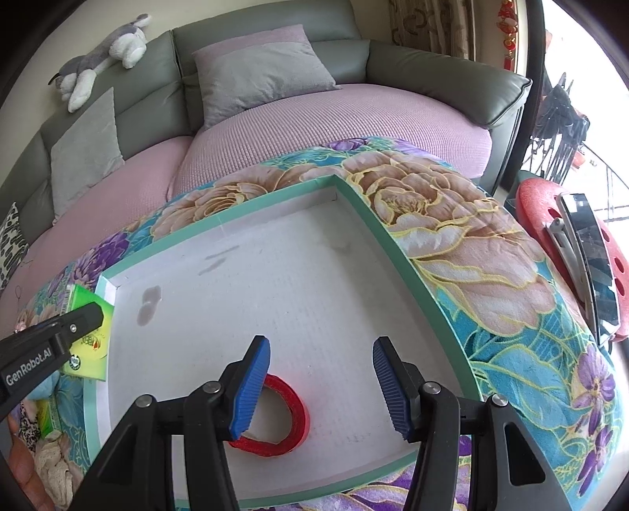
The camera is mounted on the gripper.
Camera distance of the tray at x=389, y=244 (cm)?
From where the picture was taken, the tray at x=389, y=244 is about 16.9 centimeters away.

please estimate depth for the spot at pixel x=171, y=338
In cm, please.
Seen from the camera, the spot at pixel x=171, y=338 lies at a depth of 17.3 centimeters.

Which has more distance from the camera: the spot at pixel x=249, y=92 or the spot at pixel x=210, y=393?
Measured from the camera, the farther of the spot at pixel x=210, y=393 and the spot at pixel x=249, y=92 is the spot at pixel x=249, y=92.

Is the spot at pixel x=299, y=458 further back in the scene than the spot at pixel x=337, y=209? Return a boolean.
False

